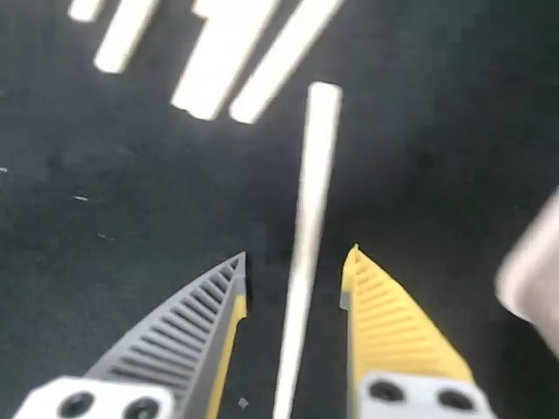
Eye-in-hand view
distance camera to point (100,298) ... 15.5 cm
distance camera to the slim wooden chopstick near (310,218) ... 14.1 cm
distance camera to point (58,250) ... 14.6 cm
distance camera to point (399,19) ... 11.4 cm
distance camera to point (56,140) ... 12.9 cm
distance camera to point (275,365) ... 17.0 cm
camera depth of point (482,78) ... 12.1 cm
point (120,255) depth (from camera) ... 14.7 cm
